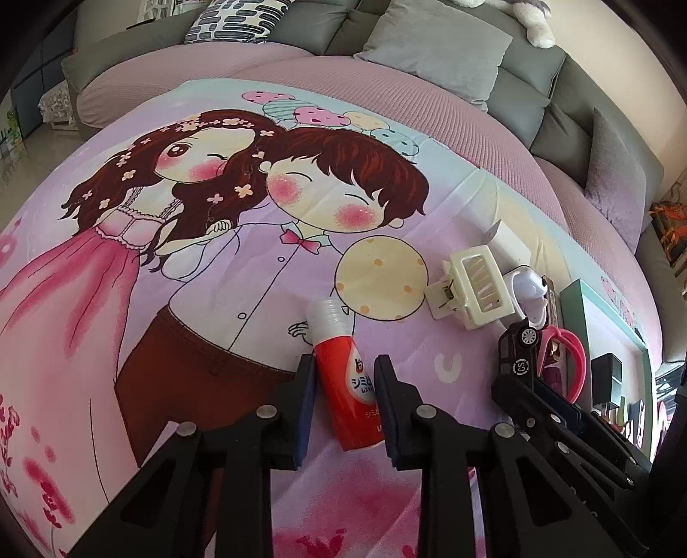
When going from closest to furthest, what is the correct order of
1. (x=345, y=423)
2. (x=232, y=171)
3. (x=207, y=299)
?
(x=345, y=423)
(x=207, y=299)
(x=232, y=171)

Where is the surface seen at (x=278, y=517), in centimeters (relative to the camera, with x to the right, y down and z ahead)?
(-2.9, 10.1, 8.6)

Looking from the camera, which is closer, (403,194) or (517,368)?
(517,368)

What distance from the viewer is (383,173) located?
0.210 meters

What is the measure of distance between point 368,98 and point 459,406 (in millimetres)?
444

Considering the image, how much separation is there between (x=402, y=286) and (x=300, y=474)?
123 millimetres

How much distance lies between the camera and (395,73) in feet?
1.563

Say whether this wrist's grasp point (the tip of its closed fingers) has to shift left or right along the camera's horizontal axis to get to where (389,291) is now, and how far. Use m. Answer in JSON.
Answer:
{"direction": "right", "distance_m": 0.029}

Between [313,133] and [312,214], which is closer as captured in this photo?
[312,214]

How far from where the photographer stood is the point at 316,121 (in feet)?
0.756

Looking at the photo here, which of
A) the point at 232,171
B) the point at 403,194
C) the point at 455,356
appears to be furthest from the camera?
the point at 403,194

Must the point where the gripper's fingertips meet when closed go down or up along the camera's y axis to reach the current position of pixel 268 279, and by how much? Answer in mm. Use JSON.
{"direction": "up", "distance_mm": 44}

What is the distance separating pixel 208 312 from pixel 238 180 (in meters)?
0.104

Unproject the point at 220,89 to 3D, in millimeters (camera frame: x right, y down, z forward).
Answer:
(-163, -277, 245)

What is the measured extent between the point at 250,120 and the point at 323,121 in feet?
0.250

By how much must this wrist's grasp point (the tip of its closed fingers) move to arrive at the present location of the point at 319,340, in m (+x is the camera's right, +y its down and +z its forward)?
(-0.010, -0.014, -0.010)

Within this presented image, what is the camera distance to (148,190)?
0.147 metres

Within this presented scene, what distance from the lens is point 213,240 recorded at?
0.476 ft

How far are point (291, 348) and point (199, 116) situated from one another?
0.827 ft

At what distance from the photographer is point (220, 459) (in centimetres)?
6.2

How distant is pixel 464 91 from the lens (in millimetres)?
505

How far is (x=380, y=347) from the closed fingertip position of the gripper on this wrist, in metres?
0.024

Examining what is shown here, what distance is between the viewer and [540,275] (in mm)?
215

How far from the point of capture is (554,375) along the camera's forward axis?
0.155 metres

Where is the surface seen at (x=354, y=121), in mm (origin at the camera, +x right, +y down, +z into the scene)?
(14, -200, 254)

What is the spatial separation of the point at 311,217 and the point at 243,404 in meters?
0.124

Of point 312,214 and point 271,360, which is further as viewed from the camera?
point 312,214
